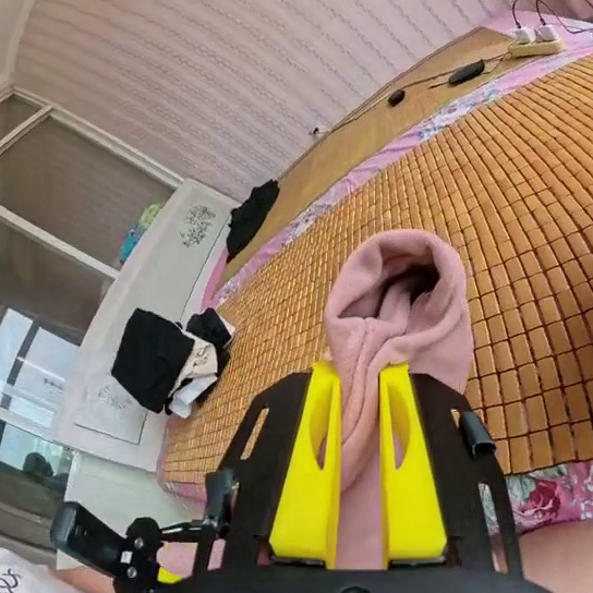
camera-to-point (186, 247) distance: 1.89m
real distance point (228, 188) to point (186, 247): 0.63m
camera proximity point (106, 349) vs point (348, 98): point (106, 349)
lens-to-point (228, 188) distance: 2.24m
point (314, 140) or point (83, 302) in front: point (83, 302)
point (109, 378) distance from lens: 1.32m
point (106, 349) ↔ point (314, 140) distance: 1.67m
